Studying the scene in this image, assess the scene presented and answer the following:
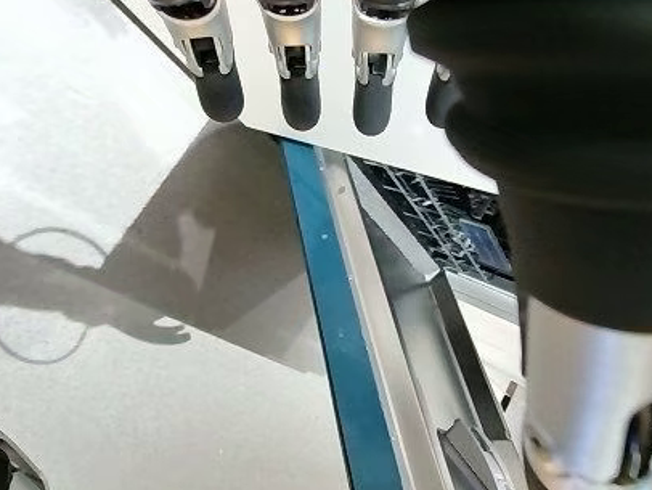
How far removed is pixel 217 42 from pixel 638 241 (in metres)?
0.121

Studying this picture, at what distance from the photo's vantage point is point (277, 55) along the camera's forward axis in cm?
16.2

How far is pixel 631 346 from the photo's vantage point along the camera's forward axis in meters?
0.065

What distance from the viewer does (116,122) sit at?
66.2 cm

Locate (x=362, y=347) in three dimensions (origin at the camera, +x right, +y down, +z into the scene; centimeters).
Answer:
(2.9, 8.0, 39.6)

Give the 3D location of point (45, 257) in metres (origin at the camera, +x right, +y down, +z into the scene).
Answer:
(-0.357, 0.016, 0.653)

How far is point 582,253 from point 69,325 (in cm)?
74.8

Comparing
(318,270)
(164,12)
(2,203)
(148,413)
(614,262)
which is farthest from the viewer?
(148,413)

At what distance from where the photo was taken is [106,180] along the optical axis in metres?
0.674

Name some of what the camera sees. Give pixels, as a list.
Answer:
- open door (408, 357)

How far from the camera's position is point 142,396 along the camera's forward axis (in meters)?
0.813

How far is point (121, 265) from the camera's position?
722 mm

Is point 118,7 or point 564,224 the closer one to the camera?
point 564,224

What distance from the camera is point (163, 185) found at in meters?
0.727

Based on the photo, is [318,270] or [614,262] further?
[318,270]

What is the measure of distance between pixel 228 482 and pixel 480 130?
3.684 feet

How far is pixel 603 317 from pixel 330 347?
1.100 feet

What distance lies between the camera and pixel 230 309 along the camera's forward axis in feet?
2.949
